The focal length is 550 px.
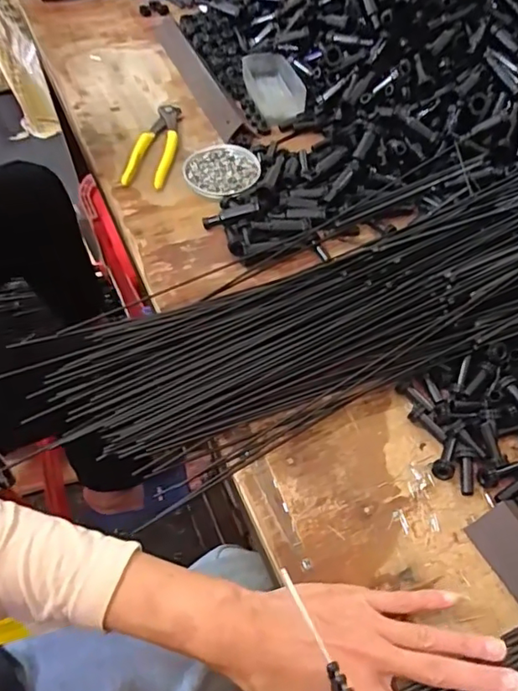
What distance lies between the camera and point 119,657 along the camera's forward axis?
0.44 metres

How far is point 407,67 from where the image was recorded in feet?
2.33

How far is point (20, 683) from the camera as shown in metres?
0.44

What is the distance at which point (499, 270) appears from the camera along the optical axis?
507 mm

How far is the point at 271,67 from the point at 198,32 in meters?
0.15

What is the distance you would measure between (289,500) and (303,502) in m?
0.01

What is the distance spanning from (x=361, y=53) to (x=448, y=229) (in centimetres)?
32.5

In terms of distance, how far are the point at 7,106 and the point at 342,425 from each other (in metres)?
2.07

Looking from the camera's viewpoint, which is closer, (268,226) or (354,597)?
(354,597)

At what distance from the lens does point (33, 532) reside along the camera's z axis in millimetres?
376

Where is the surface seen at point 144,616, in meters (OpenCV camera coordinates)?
(-0.072, 0.176, 0.346)

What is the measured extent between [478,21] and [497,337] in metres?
0.46

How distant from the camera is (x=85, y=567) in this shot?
358mm

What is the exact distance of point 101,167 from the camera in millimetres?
697

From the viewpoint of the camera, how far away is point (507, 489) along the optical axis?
16.81 inches

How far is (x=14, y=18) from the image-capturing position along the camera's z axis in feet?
5.63

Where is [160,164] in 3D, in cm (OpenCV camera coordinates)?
(-11.4, -21.3, 68.7)

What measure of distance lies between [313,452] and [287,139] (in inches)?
17.85

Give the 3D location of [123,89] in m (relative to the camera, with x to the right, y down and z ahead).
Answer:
(-0.184, -0.354, 0.810)
